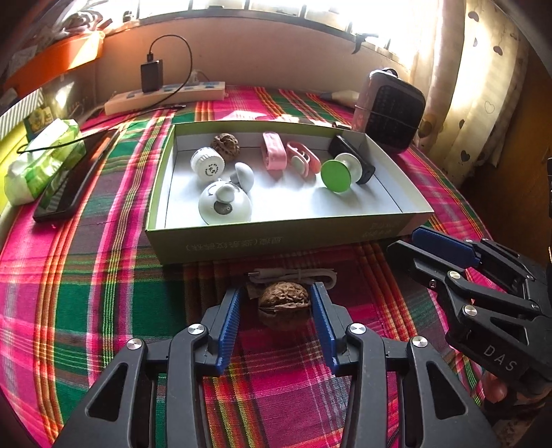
Q1. does the camera sit more than 6.4 cm from the wrinkled brown walnut at 283,300
A1. yes

Q2. how far away is the spot at 236,219 from the camera in this shot
Tell me briefly.
A2. Roughly 14.2 cm from the viewpoint.

Q3. does the shallow green cardboard box at 276,237 exceed 5.9 cm in distance from the camera
A3. yes

Q4. Distance from the shallow green cardboard box at 276,237 to the wrinkled brown walnut at 283,300? Tell me briefly.
A4. Just about 3.9 cm.

Q5. how far is it the spot at 205,84 to the spot at 151,152
Tell me briefly.
A5. Somewhere around 24.2 cm.

